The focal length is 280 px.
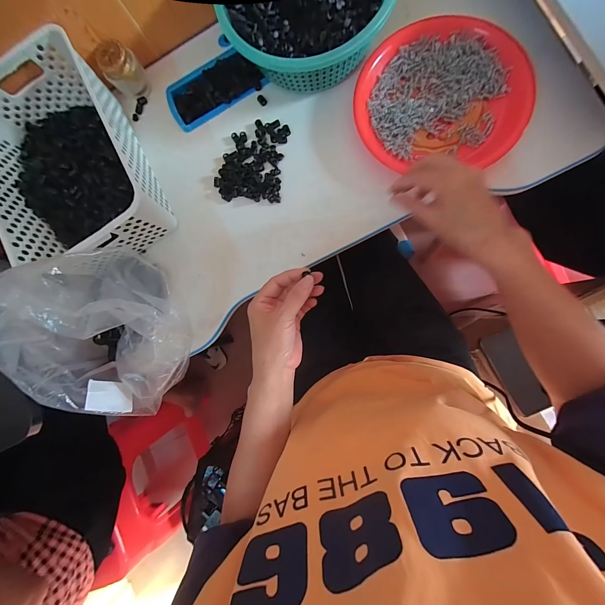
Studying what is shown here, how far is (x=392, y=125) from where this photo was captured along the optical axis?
1.349 feet

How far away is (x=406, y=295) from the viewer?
511mm

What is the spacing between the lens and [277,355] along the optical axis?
30.8 cm

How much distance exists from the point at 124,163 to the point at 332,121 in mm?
301

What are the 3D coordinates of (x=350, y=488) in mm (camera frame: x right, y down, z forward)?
(38, 147, 223)

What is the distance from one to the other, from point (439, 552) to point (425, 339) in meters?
0.366

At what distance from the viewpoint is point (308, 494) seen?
9.15 inches

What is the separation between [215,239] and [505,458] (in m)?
0.445

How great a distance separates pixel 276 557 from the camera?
199mm

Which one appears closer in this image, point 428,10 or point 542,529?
point 542,529

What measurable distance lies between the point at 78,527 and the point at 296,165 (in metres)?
0.839

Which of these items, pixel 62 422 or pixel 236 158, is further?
pixel 62 422

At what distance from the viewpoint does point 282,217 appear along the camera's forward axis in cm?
44.2

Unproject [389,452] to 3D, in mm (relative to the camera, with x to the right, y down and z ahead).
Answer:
(72, 126, 236)

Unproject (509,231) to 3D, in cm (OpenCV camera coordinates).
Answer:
(21.0, -7.3, 28.6)

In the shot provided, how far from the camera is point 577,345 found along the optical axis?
0.294 meters

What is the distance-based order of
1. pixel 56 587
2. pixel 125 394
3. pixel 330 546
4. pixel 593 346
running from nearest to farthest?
pixel 330 546 → pixel 593 346 → pixel 125 394 → pixel 56 587

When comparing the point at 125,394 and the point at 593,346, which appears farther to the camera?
the point at 125,394

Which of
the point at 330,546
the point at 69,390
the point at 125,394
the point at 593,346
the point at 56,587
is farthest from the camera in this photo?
the point at 56,587

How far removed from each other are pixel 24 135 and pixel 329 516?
744 millimetres

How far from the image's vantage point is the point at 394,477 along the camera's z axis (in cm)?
20.8

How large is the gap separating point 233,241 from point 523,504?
0.439 meters

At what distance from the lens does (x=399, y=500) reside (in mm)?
190
